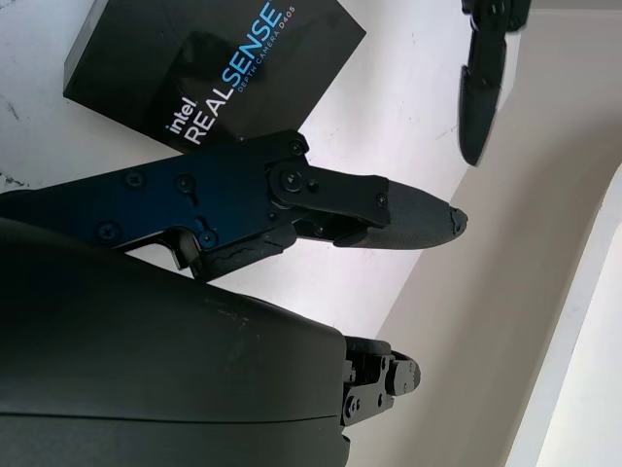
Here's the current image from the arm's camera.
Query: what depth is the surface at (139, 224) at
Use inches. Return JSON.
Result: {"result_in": 2.9}
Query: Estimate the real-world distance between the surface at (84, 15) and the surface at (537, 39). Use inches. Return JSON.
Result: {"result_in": 56.8}
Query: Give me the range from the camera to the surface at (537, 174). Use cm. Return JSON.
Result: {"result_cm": 105.8}
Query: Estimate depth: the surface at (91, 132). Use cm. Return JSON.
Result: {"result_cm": 18.2}
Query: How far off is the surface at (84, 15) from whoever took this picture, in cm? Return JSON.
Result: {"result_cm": 16.3}
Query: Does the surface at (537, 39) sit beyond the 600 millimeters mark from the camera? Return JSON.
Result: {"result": true}
